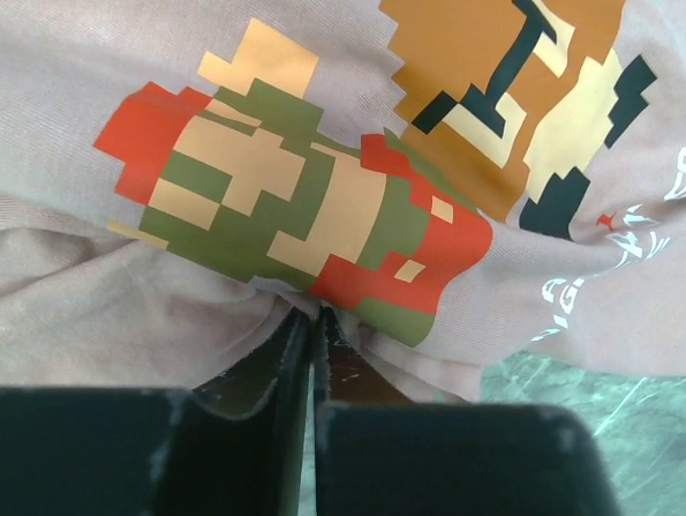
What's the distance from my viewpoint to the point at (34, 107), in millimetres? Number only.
106
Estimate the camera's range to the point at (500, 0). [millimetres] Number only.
146
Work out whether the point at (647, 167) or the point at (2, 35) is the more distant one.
point at (647, 167)
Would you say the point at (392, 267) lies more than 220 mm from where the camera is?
no
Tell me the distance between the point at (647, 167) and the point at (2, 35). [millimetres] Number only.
224
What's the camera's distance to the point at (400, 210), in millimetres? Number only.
125
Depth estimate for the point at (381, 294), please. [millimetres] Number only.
131
